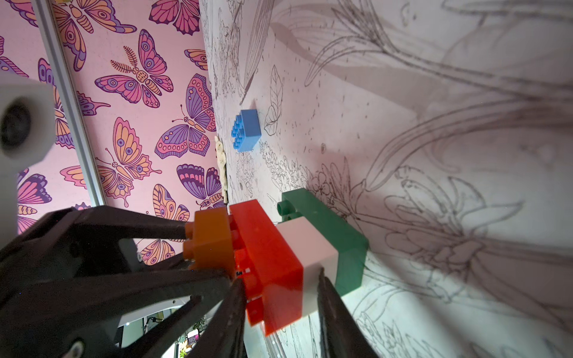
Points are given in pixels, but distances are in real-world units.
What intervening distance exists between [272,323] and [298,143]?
0.356ft

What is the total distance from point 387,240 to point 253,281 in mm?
62

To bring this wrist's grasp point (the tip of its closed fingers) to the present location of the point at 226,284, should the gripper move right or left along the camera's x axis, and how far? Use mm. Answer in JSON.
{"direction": "left", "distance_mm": 30}

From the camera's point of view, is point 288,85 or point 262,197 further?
point 262,197

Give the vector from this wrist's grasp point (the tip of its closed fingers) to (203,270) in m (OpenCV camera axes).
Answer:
(-0.041, -0.004, 0.009)

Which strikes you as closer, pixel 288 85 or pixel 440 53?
pixel 440 53

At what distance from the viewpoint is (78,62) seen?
0.57m

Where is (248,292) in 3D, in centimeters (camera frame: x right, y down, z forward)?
(-1.4, 4.6, 8.4)

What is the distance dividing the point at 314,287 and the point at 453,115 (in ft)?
0.28

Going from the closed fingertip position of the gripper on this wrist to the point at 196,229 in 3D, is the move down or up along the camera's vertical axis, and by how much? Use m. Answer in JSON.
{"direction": "up", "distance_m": 0.023}

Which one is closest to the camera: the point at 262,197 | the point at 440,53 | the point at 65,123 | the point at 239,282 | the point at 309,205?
the point at 440,53

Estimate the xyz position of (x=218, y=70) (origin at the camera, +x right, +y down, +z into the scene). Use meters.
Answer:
(-0.141, -0.217, 0.449)

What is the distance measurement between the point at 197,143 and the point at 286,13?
2.201 ft

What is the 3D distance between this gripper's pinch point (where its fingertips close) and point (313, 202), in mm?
56

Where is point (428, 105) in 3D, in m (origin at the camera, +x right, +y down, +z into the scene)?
(0.049, -0.022, 0.067)

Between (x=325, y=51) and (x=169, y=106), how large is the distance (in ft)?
2.34

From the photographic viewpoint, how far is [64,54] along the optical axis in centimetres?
55.8

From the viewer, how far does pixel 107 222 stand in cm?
12.0

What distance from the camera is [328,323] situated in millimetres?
75

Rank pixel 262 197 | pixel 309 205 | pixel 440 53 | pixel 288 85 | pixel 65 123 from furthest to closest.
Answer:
pixel 65 123, pixel 262 197, pixel 288 85, pixel 309 205, pixel 440 53

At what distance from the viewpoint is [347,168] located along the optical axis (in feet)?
0.36

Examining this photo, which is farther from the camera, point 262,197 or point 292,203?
point 262,197

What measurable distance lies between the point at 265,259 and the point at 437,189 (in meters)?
0.07

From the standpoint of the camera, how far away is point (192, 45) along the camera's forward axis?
0.67m

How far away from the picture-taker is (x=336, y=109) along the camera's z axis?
0.358 feet

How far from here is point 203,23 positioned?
548mm

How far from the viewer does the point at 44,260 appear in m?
0.09
